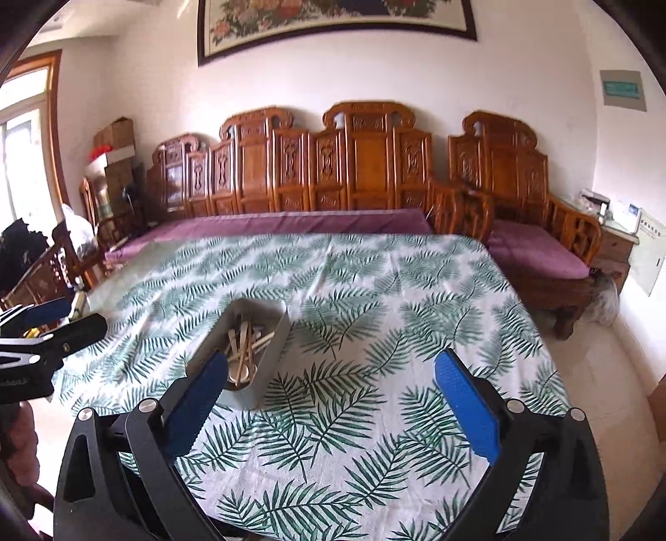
Checking: how far is the point at <529, 324> from my camera right now, in mm? Answer in JSON. Answer: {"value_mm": 426}
Tell me which of the point at <452, 452> and the point at <321, 185> is more distant from the lens. Answer in JSON. Answer: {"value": "point at <321, 185>"}
Say the depth of the point at <377, 152>. Measure in mm. Answer in JSON. Answer: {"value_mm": 1285}
camera to the point at <513, 135> distance pls
Measure in mm. Answer in JSON. Answer: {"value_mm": 1046}
